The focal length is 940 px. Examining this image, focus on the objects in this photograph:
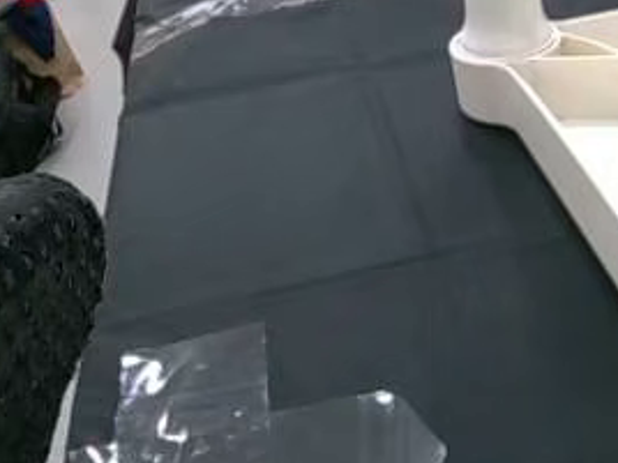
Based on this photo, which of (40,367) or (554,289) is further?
(554,289)

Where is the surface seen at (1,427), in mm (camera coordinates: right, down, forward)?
(-25, 16, 78)

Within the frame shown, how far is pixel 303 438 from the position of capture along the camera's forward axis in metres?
0.30

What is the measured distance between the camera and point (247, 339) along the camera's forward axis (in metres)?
0.34

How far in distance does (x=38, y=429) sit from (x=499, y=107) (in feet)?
1.24

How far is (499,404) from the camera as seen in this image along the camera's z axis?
0.30 metres

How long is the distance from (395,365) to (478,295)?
0.04 meters

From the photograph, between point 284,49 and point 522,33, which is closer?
point 522,33

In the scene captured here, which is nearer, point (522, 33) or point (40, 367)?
point (40, 367)

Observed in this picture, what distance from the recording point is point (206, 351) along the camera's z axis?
1.129 ft

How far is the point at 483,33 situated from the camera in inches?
17.33

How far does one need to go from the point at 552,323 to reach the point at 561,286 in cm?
2.1

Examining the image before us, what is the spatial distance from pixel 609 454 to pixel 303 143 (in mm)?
237

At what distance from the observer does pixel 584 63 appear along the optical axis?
420 mm

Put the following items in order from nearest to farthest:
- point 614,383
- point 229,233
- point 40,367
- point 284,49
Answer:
point 40,367 < point 614,383 < point 229,233 < point 284,49

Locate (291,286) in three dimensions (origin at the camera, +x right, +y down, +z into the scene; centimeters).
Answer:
(-0.7, 2.1, 36.7)

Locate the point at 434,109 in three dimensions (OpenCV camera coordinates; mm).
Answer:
(63, -62, 468)

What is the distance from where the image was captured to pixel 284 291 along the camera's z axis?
1.203 feet

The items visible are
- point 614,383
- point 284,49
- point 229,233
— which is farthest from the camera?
point 284,49

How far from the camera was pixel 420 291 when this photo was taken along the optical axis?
1.153 feet

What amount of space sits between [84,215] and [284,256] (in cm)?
28.7

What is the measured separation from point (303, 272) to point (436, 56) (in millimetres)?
202

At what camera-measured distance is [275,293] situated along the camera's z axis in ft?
1.20
